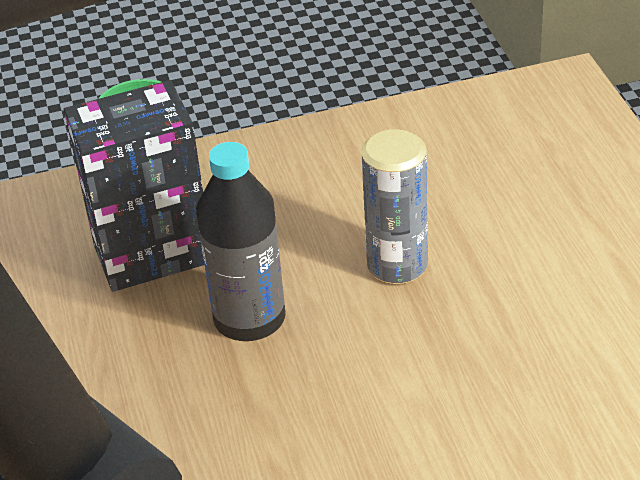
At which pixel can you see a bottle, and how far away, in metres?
(240, 248), 1.140 metres

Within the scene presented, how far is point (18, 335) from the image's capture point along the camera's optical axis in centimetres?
81.2

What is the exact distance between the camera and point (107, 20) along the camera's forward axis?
9.607 ft

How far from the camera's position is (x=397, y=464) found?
3.626 feet

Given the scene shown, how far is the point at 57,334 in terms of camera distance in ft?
4.035

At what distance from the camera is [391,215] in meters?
1.192

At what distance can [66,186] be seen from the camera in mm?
1375

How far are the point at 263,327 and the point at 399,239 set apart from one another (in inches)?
5.32

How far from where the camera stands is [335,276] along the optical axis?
49.69 inches

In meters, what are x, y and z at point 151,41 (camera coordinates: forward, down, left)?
(2.864, -0.392, 0.333)

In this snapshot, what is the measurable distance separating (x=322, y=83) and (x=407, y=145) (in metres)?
1.567

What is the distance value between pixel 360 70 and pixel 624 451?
5.659ft

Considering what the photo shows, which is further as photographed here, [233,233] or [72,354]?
[72,354]

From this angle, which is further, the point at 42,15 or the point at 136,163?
the point at 136,163

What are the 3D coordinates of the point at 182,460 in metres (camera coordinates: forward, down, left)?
(1.121, 0.171, 0.106)

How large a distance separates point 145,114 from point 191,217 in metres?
0.104

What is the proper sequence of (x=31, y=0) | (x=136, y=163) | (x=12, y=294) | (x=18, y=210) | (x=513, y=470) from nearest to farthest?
(x=31, y=0), (x=12, y=294), (x=513, y=470), (x=136, y=163), (x=18, y=210)

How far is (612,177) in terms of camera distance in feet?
4.388
